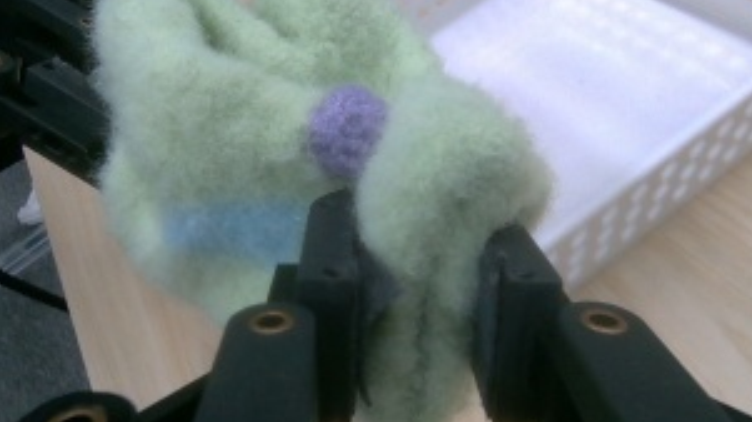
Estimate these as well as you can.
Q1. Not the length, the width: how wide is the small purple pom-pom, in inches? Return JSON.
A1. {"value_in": 0.4}

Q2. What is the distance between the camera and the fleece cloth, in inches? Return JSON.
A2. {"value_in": 3.3}

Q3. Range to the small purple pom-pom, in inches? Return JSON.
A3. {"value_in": 3.2}

